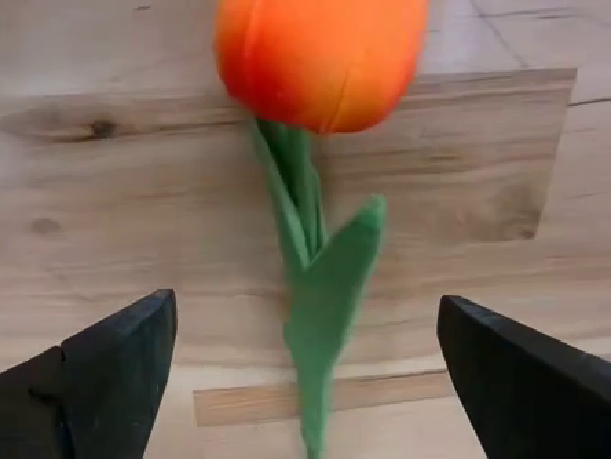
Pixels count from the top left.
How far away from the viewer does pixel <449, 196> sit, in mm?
114
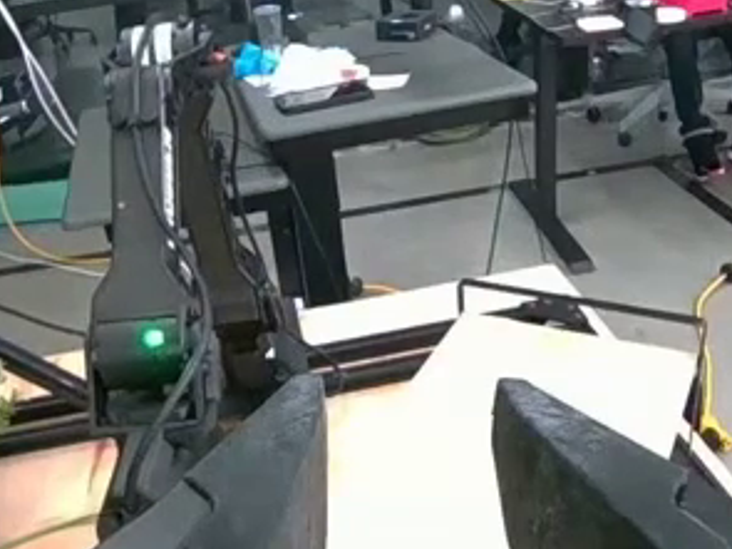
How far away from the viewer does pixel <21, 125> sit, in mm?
3486
